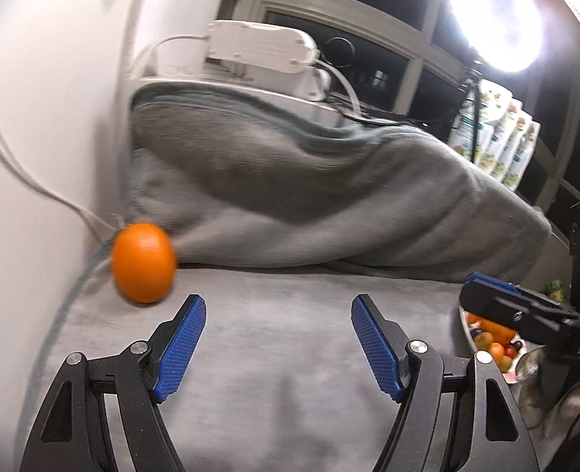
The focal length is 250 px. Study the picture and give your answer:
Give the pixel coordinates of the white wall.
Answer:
[37, 128]

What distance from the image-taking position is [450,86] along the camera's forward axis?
79.7cm

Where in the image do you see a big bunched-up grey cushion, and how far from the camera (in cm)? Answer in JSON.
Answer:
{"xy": [324, 192], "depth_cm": 25.3}

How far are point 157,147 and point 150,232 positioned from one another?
0.307ft

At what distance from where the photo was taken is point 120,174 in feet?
0.805

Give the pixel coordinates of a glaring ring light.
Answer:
(495, 16)

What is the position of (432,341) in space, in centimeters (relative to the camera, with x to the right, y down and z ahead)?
(18.2, 13.4, 25.3)

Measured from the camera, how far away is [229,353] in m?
0.192

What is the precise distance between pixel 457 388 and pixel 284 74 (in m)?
0.291

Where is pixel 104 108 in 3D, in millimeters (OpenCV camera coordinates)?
(-194, -134, 176)

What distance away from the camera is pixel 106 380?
0.055 metres

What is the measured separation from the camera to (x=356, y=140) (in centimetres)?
20.6

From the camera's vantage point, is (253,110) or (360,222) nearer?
(253,110)

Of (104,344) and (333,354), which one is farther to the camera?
(333,354)

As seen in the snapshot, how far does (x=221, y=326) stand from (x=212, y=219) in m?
0.112

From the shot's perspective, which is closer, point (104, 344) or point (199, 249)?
point (104, 344)

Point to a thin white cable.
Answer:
(62,199)

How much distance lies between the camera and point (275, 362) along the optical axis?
0.197 meters

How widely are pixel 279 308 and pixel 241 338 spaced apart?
0.053 m

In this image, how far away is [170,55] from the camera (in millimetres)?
253

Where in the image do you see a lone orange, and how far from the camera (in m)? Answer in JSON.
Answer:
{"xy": [143, 262], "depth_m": 0.177}

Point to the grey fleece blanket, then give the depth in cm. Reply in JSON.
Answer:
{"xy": [284, 387], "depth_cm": 18.0}

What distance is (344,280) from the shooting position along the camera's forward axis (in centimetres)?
30.5
